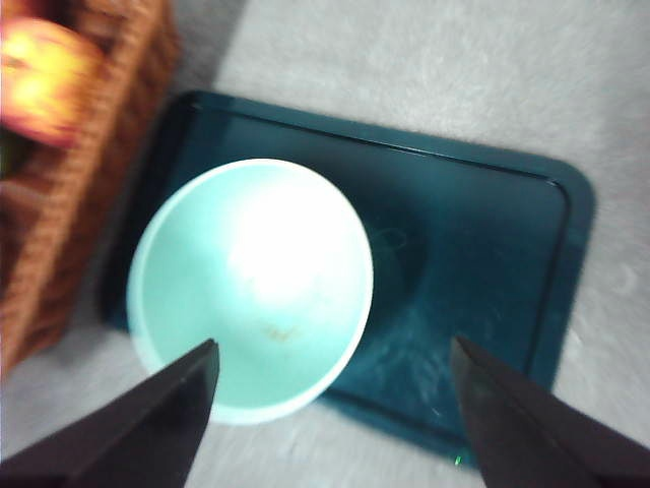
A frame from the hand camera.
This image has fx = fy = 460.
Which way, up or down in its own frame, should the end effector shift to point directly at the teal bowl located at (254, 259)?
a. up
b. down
b. down
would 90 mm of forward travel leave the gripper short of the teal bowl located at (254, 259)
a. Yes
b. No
a. Yes
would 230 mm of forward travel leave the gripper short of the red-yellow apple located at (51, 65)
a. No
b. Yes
a. No
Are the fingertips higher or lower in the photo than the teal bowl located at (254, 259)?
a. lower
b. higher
a. lower
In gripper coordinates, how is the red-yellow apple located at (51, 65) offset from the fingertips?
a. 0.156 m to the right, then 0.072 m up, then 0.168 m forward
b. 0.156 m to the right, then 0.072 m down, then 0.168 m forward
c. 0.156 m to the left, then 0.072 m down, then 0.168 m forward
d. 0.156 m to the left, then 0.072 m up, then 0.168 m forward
d. 0.156 m to the left, then 0.072 m up, then 0.168 m forward
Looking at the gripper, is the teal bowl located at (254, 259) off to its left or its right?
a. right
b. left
b. left
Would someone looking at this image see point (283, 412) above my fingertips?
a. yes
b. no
b. no
